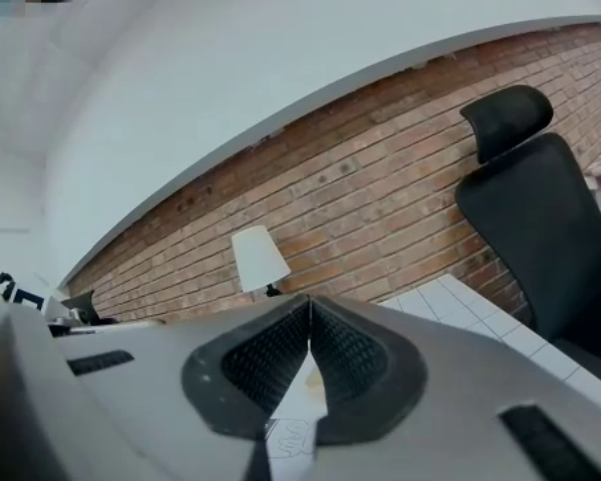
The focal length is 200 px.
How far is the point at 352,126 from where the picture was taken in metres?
0.605

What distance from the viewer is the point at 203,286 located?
2.813ft

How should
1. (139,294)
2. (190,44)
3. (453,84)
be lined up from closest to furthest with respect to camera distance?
1. (453,84)
2. (190,44)
3. (139,294)

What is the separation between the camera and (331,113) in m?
0.618

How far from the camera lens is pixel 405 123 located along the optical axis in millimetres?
553

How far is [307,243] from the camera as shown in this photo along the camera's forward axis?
69.9cm

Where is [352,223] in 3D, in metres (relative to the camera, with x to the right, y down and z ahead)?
(0.171, -0.054, 0.647)

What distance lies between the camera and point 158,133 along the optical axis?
665 mm

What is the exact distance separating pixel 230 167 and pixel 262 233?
0.349 m

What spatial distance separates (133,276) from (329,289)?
3.769 ft

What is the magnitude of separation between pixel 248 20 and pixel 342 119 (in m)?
0.600

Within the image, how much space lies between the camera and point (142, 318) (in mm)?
1047

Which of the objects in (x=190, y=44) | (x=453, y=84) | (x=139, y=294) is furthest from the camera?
(x=139, y=294)

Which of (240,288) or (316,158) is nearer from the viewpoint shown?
(316,158)

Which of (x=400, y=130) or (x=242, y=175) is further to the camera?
(x=242, y=175)

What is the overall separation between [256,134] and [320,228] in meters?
0.395

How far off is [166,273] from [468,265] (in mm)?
1280

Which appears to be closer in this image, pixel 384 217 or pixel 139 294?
pixel 384 217

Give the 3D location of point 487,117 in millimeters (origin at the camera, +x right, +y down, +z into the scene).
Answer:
(488, -293, 332)

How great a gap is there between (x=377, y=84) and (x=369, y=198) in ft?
1.409

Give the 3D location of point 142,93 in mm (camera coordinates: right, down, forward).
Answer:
(-803, -680, 676)

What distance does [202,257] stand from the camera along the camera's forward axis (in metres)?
0.842

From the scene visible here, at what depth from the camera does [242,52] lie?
20.81 inches
